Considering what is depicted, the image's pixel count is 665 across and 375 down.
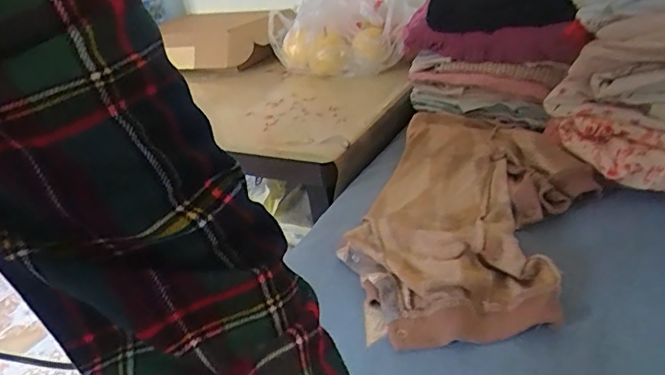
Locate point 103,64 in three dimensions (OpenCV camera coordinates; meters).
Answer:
(-0.071, -0.038, 0.159)

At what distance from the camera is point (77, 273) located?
0.608ft

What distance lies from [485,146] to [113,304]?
2.077ft

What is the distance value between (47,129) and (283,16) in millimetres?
1073

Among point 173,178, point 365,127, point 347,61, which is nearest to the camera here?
point 173,178

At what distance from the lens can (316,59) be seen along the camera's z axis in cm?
102.2

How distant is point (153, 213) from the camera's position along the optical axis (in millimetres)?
181

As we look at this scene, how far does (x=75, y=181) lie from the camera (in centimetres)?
17.1

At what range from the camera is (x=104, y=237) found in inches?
7.22

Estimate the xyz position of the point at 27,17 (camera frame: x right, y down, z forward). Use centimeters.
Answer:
(-8.8, -4.9, 14.9)

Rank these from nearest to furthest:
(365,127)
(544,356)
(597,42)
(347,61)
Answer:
(544,356)
(597,42)
(365,127)
(347,61)

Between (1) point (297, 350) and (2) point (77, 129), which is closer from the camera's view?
(2) point (77, 129)

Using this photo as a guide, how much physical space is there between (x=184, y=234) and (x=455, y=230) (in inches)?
16.76

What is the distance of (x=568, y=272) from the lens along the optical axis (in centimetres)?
52.8

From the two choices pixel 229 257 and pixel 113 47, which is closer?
pixel 113 47

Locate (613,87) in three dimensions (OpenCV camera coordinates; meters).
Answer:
(0.334, -0.119, 0.610)

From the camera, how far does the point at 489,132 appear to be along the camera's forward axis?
771 millimetres

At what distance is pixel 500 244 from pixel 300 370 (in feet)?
1.310

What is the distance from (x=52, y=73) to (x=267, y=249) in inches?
3.97

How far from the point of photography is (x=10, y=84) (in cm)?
14.9

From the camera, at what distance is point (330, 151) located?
0.754m

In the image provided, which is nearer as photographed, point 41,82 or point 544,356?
point 41,82

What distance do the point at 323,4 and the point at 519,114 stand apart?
482 mm
